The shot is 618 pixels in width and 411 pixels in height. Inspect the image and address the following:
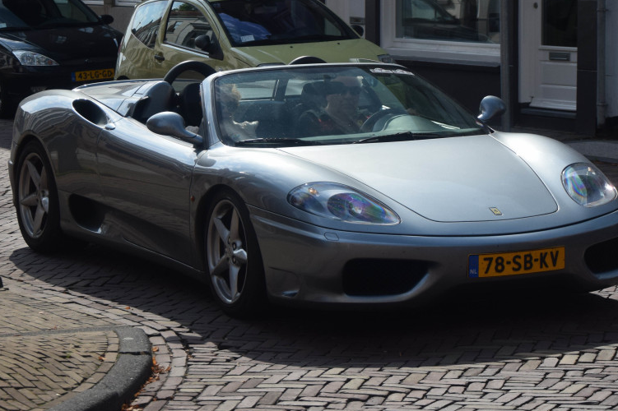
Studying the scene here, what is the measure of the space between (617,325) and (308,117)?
1.91 m

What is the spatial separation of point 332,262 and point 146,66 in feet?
28.1

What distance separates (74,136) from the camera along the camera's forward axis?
27.0 feet

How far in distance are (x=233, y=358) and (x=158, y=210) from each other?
147 cm

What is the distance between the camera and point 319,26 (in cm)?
1410

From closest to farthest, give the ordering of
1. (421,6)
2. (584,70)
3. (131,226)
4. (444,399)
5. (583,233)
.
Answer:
(444,399), (583,233), (131,226), (584,70), (421,6)

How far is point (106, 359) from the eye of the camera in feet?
18.9

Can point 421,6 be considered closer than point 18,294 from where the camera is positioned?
No

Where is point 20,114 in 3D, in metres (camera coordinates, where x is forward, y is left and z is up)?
(8.97, 1.89, 0.60)

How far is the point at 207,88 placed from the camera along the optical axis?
7316mm

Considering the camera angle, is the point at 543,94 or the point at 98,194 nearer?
the point at 98,194

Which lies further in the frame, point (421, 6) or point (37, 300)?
point (421, 6)

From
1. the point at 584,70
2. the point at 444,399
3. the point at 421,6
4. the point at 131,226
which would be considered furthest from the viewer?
the point at 421,6

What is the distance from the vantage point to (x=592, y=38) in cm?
1413

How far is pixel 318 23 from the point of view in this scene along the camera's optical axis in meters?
14.2

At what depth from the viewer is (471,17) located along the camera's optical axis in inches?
655

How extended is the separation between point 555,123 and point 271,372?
9.66m

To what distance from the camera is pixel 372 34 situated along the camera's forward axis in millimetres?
17987

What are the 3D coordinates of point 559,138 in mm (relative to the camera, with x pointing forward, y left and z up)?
(14146, -2633, 702)

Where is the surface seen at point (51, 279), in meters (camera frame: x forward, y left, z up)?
(7.98, 1.50, -0.43)

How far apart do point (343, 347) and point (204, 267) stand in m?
1.03

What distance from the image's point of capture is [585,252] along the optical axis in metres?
6.34

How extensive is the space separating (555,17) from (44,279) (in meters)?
8.74
